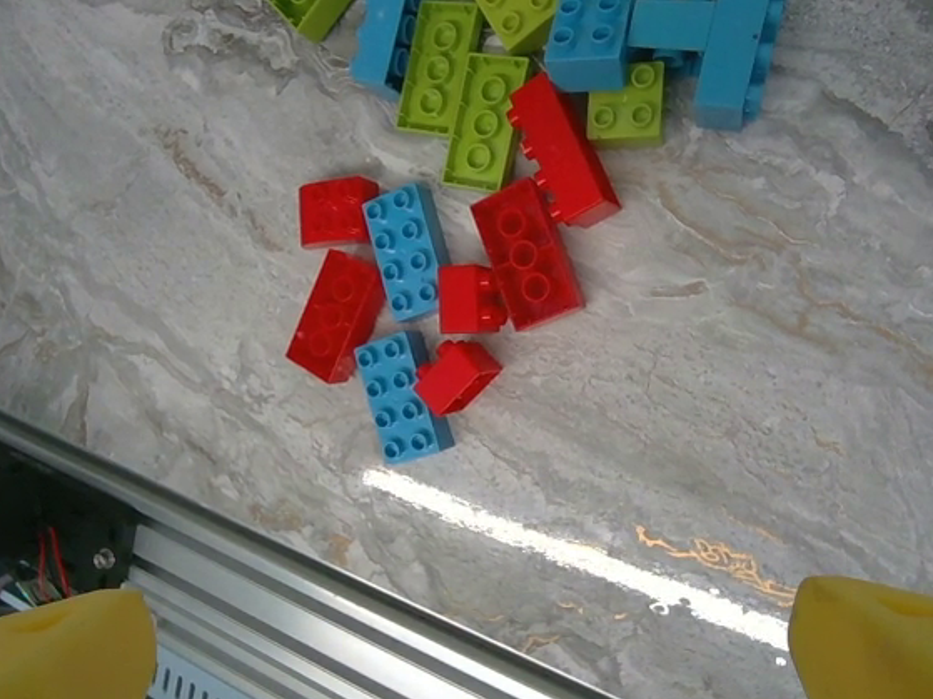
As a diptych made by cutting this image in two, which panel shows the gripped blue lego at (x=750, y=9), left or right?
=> right
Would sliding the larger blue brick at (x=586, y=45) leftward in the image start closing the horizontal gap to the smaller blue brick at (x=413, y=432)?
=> yes
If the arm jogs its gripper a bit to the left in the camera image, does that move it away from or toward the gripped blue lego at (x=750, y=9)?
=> away from
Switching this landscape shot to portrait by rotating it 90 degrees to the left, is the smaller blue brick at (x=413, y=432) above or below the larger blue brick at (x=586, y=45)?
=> below
